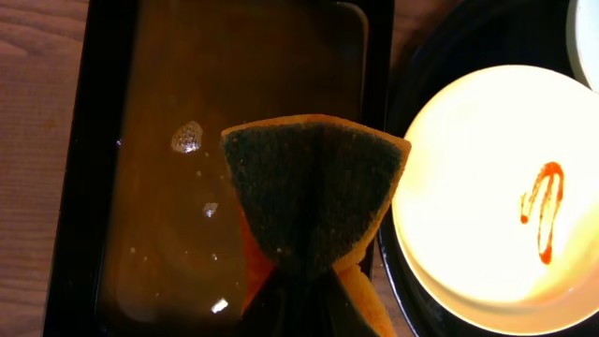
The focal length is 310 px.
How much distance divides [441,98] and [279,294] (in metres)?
0.187

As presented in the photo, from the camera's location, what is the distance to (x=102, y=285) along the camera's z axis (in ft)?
0.693

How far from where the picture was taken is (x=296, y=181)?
0.266 ft

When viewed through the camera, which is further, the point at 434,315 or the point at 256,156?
the point at 434,315

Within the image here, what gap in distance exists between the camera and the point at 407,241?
21.0cm

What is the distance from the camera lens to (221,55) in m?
0.222

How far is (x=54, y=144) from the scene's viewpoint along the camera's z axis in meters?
0.217

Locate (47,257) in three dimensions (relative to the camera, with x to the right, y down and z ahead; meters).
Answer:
(-0.181, 0.063, 0.213)

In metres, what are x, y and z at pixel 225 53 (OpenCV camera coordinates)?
(-0.057, -0.085, 0.222)

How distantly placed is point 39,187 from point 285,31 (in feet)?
0.691

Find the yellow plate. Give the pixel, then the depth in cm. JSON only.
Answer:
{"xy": [496, 187], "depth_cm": 22.2}

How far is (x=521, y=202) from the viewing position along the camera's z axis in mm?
223

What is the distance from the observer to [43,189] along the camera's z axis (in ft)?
0.705

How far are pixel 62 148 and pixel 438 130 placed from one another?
271 mm

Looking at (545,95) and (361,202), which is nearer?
(361,202)

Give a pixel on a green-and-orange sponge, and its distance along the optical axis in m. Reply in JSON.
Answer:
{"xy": [314, 192], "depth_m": 0.081}

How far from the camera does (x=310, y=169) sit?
81 millimetres

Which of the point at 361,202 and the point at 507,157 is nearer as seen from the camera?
the point at 361,202

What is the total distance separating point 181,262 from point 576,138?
11.89 inches
